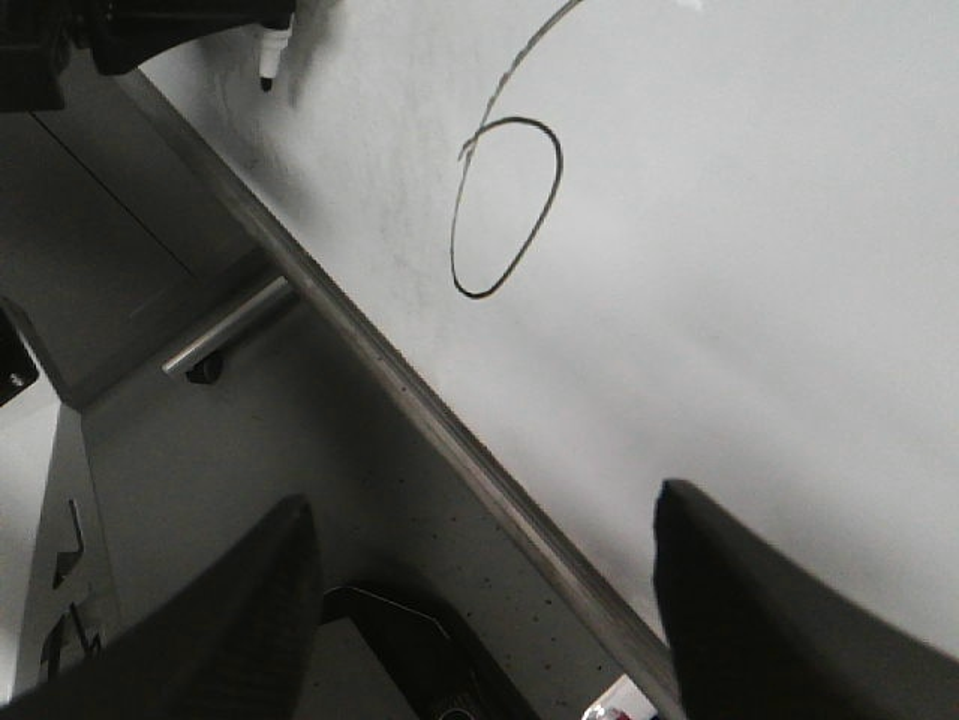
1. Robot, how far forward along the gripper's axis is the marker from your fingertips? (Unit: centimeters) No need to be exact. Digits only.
22
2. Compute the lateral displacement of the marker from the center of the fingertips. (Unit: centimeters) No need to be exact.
left by 8
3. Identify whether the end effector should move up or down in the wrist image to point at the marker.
up
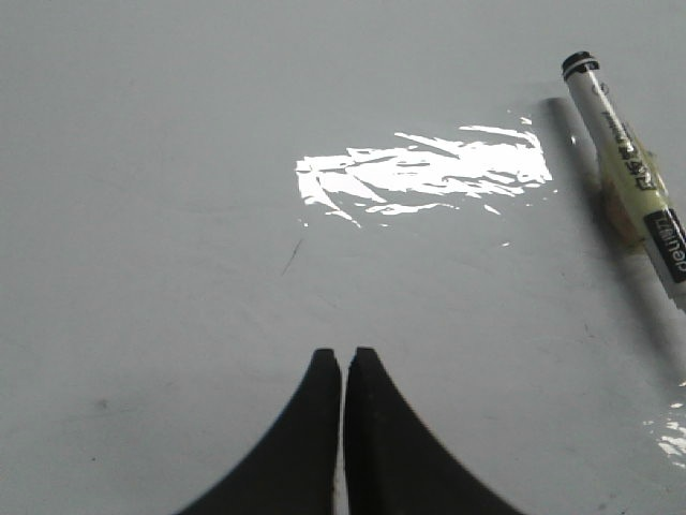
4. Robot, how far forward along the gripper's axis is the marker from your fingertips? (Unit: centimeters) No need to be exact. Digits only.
11
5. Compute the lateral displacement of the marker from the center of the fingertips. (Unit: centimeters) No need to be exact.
right by 12
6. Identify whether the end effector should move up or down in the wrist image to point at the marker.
up
